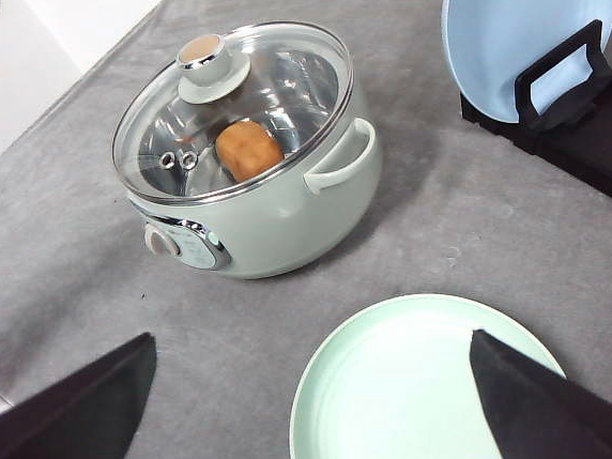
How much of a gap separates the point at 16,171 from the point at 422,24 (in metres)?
0.660

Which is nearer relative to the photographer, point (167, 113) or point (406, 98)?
point (167, 113)

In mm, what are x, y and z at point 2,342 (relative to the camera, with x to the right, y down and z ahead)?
(-346, 130, 559)

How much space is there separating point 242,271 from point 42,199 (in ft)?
1.379

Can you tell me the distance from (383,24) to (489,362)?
680 mm

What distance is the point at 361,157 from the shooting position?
1.232ft

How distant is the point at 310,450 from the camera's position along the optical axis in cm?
36.4

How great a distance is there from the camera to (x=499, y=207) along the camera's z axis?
454mm

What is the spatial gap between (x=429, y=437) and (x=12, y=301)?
1.686 feet

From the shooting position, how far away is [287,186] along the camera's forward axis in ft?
1.265

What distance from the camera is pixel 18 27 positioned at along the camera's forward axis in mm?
1377

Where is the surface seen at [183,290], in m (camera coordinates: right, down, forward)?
(-0.131, 0.065, 0.519)

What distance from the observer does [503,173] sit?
475 mm

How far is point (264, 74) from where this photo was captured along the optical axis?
1.664ft

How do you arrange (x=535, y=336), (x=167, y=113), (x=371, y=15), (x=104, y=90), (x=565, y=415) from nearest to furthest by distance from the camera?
(x=565, y=415), (x=535, y=336), (x=167, y=113), (x=371, y=15), (x=104, y=90)

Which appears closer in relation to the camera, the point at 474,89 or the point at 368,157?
the point at 368,157

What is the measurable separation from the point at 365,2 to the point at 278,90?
1.107 ft

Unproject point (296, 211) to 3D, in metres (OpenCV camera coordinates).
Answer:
(-0.008, -0.015, 0.403)

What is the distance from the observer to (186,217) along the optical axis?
406 millimetres

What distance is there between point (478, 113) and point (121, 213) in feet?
1.479

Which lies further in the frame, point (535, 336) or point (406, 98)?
point (406, 98)

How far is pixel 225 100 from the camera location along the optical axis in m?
0.522

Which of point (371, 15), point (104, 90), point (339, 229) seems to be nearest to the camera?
point (339, 229)
